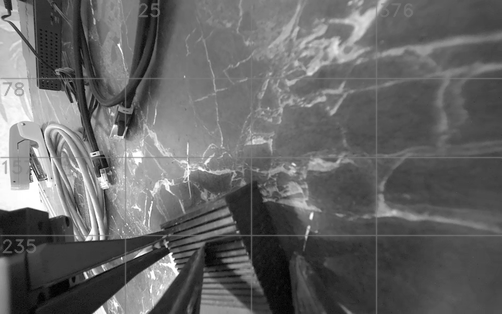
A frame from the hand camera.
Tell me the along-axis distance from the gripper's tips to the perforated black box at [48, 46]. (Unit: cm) 24.0 centimeters.
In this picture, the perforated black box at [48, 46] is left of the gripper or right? Left.
